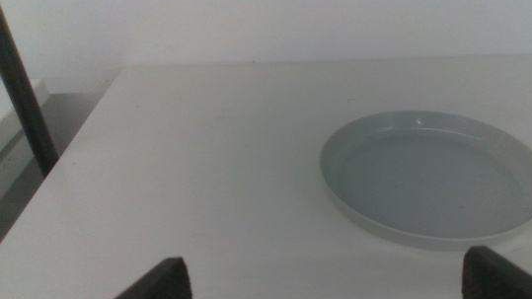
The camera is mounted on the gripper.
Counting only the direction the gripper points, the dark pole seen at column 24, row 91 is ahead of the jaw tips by twenty-eight centimetres.
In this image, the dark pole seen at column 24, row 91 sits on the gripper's left.
